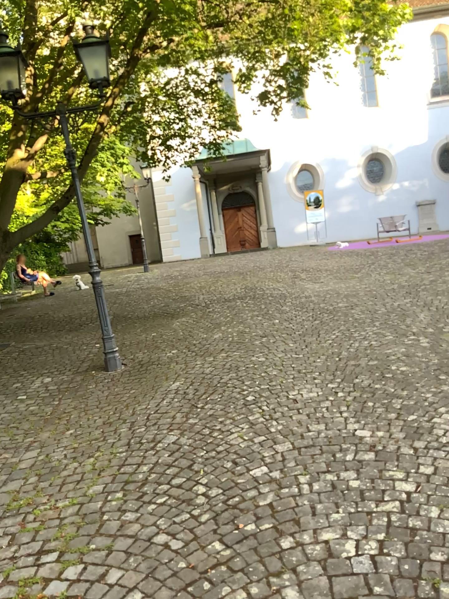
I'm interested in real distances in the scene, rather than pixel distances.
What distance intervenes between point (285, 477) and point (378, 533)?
0.63 meters

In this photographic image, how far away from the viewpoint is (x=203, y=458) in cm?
293

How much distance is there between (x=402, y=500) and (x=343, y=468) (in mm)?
396

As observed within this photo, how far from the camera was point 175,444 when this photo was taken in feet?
10.5

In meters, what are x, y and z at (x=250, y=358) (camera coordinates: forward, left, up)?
(4.99, -0.27, -0.66)

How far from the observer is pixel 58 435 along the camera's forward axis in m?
3.75

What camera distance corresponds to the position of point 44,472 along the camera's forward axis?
3102 millimetres

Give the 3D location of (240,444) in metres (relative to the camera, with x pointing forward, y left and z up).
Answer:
(3.04, -0.11, -0.93)

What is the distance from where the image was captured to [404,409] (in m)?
3.13

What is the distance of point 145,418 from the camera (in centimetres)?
380

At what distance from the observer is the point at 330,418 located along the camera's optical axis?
3188 mm

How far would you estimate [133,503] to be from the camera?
2543 millimetres

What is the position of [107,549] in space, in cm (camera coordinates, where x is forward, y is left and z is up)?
(219, 51, -114)

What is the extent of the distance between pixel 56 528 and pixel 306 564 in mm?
1267

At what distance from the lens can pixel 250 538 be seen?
6.89ft

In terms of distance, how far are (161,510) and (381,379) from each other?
2.06m
